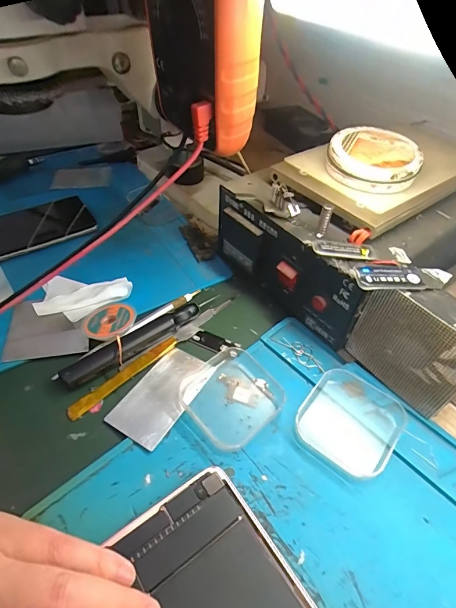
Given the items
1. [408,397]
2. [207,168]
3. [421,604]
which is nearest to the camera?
[421,604]

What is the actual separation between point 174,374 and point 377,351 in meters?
0.159

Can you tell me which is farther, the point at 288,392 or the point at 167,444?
the point at 288,392

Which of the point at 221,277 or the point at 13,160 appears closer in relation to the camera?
the point at 221,277

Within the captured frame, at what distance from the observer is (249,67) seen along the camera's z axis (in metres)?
0.223

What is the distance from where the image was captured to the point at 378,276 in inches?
9.36

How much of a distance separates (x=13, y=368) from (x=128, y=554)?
0.169 meters

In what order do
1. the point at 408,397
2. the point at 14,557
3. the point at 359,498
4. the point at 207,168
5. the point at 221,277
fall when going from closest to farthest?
the point at 14,557 < the point at 359,498 < the point at 408,397 < the point at 221,277 < the point at 207,168

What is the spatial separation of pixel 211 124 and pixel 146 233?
0.652 feet

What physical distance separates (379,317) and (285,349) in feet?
0.269

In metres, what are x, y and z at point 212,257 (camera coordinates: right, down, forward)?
(-0.016, -0.049, 0.387)

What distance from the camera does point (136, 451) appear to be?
0.805 ft

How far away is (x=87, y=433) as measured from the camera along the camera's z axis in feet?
0.845

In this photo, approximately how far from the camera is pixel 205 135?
0.813 feet

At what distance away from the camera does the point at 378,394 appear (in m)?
0.277

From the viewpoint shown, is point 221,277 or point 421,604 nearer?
point 421,604

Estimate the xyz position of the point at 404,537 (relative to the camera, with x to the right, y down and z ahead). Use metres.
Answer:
(0.106, 0.140, 0.218)

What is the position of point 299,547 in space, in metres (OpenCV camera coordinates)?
(0.042, 0.142, 0.212)

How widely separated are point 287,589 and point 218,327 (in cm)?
19.0

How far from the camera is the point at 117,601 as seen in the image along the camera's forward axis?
0.169 m

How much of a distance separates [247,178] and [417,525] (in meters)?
0.293

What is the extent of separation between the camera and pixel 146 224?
1.394 feet

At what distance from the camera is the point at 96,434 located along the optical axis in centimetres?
25.8
